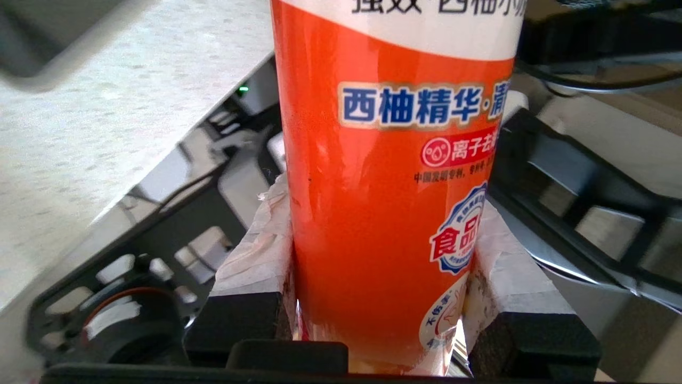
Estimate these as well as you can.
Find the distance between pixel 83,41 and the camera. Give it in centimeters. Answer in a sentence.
Relative to the camera, pixel 83,41 sits at a depth of 23.7 cm.
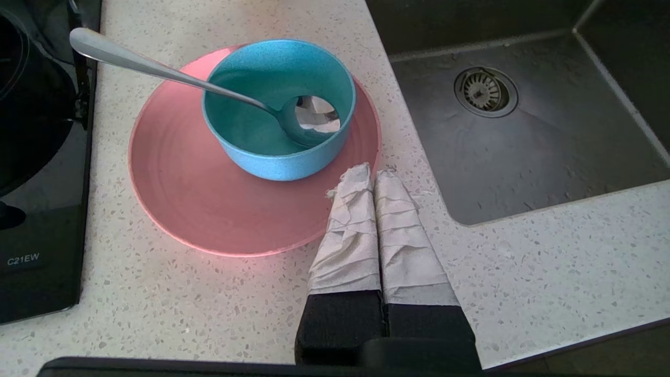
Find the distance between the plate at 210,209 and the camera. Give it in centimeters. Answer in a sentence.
Relative to the camera, the plate at 210,209 sits at a depth of 26.5 cm.
